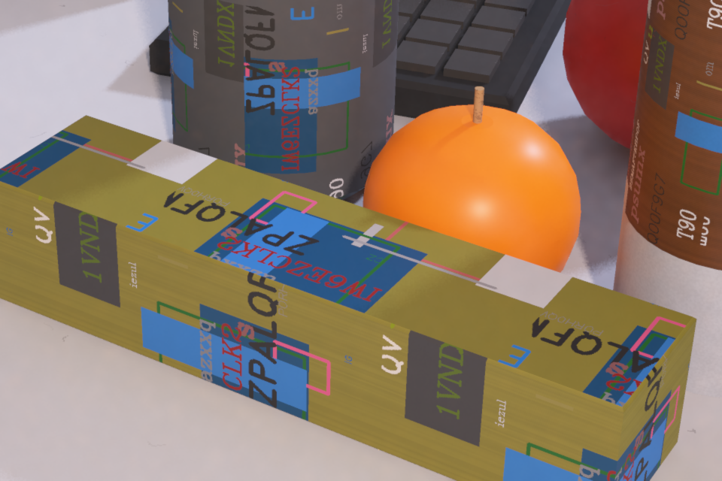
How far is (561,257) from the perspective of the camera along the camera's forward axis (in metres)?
0.477

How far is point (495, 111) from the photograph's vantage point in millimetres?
483

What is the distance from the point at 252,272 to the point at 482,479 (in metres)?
0.077

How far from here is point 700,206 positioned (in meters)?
0.439

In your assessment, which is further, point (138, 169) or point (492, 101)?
point (492, 101)

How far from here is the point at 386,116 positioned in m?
0.541

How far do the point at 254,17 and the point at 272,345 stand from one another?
0.107 m

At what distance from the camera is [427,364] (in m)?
0.421

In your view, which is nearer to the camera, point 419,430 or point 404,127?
point 419,430

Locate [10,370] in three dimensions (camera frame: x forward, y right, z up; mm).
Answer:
(469, -95, -35)

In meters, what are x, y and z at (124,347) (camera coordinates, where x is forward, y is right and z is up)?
(0.477, -0.065, -0.029)

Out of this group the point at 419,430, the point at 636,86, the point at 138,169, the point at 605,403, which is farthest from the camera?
the point at 636,86

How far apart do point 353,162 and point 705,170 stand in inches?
5.29

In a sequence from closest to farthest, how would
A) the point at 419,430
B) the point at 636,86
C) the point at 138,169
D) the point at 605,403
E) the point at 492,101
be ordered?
the point at 605,403 → the point at 419,430 → the point at 138,169 → the point at 636,86 → the point at 492,101

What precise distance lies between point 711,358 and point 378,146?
0.134m

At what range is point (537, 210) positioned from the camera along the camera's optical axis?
0.465 metres

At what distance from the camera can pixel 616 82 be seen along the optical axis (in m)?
0.542

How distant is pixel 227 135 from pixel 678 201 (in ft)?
0.485

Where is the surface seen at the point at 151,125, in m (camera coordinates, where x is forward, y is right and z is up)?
(0.587, -0.071, 0.039)

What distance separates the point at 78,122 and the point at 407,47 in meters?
0.144

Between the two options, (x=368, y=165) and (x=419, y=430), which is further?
(x=368, y=165)

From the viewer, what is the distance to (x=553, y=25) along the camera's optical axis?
0.639 metres

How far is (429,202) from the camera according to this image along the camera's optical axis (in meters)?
0.463
